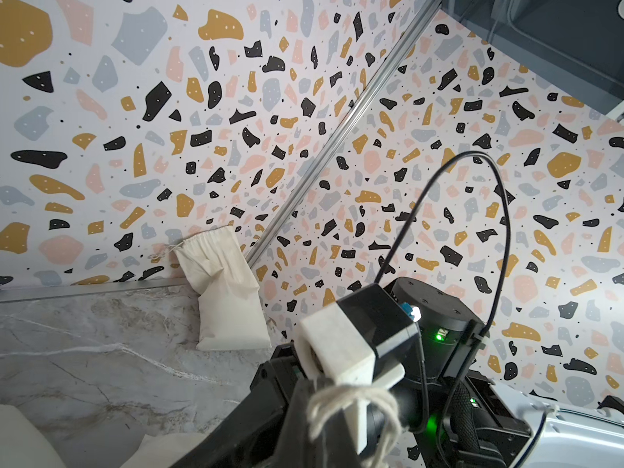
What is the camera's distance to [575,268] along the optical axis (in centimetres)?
60.7

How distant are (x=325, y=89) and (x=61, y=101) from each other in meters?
0.507

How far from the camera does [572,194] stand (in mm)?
620

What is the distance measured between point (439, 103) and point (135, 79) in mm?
716

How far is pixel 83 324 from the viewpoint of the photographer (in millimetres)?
428

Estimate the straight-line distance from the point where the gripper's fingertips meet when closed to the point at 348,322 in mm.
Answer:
29

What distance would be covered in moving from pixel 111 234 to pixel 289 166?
17.31 inches

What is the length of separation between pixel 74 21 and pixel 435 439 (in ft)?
1.698

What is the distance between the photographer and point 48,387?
1.106 ft

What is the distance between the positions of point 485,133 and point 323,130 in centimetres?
43.3

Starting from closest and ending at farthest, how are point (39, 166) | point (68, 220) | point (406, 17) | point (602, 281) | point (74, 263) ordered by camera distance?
point (39, 166)
point (68, 220)
point (74, 263)
point (602, 281)
point (406, 17)

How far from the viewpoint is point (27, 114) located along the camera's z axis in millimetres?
316

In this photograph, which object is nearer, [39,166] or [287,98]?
[39,166]

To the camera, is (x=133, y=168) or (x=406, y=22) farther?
(x=406, y=22)

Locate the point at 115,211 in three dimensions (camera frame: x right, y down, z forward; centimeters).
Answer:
(-34.1, -3.7, 46.3)

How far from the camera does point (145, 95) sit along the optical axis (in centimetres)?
39.2

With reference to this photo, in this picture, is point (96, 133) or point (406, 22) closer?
point (96, 133)

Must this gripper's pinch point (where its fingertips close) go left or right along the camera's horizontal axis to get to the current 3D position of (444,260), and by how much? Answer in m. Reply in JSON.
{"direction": "right", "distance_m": 0.360}

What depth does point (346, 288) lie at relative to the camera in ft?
2.587

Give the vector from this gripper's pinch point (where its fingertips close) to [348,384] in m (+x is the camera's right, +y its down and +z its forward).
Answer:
(0.012, -0.001, 0.002)

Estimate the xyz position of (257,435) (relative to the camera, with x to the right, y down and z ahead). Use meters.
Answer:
(-0.028, 0.098, 0.133)

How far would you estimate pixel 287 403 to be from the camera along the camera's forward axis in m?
0.146

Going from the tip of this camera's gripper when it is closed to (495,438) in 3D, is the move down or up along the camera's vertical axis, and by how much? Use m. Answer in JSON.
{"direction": "down", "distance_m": 0.092}

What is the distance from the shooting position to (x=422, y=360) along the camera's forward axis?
0.516 ft

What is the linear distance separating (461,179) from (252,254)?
0.661 metres

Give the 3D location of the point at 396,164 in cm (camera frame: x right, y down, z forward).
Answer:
(24.6, -18.8, 76.4)

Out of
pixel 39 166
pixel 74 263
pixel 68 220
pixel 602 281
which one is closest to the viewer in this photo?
pixel 39 166
